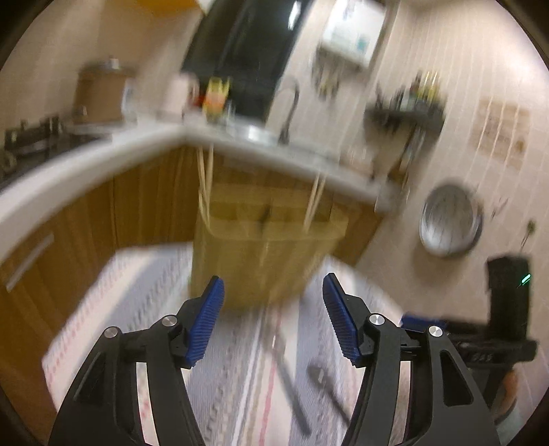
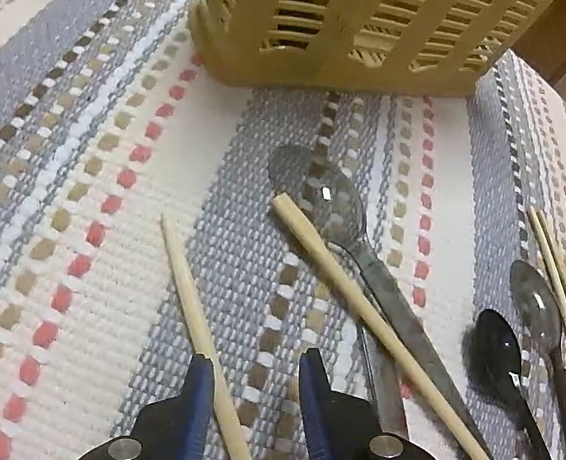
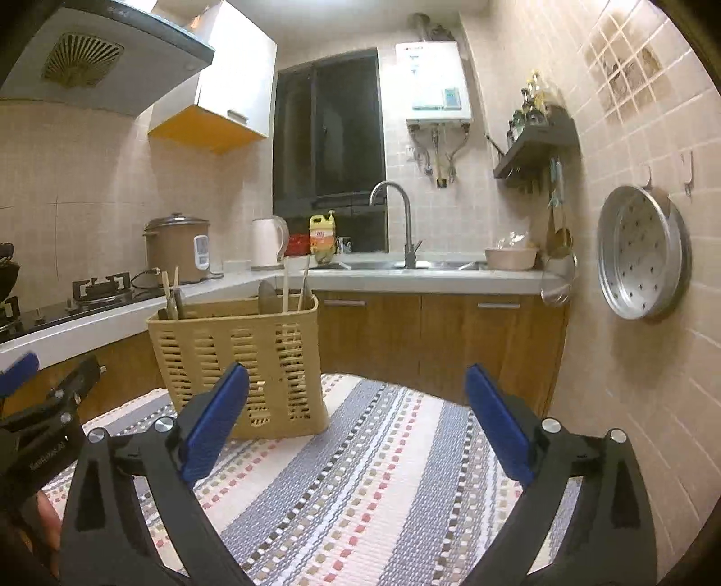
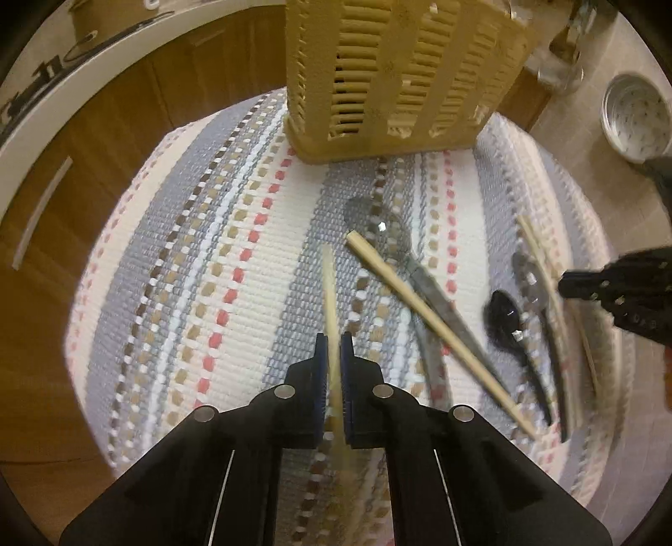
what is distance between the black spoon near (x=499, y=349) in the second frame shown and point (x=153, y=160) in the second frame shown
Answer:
16.2 centimeters
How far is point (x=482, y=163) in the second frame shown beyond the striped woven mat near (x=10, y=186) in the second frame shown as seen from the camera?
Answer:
9.8 centimeters
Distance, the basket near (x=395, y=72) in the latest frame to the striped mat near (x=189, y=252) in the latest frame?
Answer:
16.9 centimeters
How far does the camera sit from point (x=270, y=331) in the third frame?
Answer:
24.9 centimeters
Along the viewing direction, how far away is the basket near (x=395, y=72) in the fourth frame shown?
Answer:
11.6 centimeters
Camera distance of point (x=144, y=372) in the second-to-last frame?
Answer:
46.6 centimeters
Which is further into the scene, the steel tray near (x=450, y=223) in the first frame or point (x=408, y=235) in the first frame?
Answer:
point (x=408, y=235) in the first frame
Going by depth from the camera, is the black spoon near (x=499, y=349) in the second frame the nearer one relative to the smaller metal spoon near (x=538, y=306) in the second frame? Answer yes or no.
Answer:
yes
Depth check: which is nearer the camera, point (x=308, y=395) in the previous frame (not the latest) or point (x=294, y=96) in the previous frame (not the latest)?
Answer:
point (x=308, y=395) in the previous frame (not the latest)
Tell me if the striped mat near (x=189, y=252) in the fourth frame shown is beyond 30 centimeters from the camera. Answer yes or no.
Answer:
no
